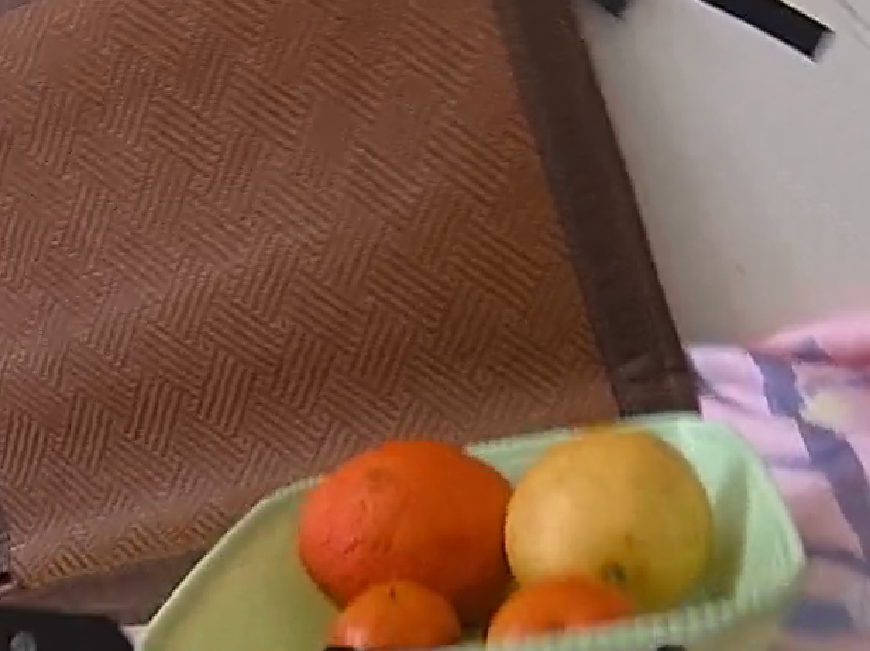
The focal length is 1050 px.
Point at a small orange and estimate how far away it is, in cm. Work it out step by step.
Position in the image: (573, 602)
Endpoints: (492, 619), (622, 592)
Size in pixels = sqrt((622 - 492)^2 + (619 - 592)^2) = 133 px
Real size: about 3.3 cm
Depth = focal length * real size / size in pixels = 1050 * 3.3 / 133 = 26.1 cm
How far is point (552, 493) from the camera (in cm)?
30.8
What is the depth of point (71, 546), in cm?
49.6
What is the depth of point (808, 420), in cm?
43.4
